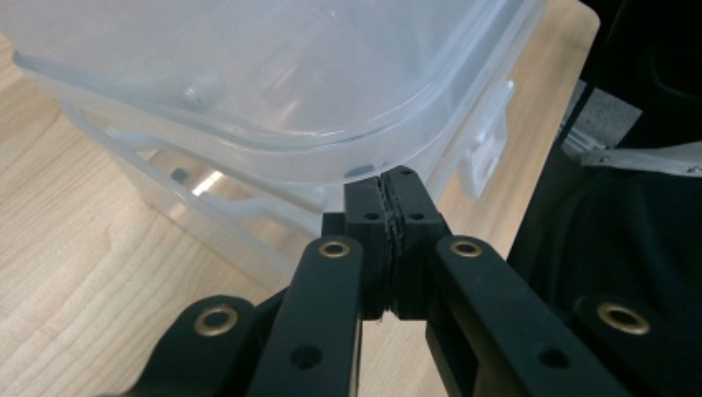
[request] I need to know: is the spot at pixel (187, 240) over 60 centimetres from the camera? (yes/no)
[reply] No
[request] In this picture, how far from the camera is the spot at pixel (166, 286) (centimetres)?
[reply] 23.5 centimetres from the camera.
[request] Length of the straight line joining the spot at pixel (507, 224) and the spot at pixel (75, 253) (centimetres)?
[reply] Close to 32.7 centimetres.
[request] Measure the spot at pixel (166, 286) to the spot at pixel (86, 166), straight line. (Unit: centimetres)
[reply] My estimate is 10.9 centimetres.
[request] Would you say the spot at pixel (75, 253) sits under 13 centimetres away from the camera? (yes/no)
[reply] No
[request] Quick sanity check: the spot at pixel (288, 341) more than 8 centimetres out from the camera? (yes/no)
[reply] No
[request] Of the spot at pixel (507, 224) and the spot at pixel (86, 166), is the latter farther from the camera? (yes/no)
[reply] No
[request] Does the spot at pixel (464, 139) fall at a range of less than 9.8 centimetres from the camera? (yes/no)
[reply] No
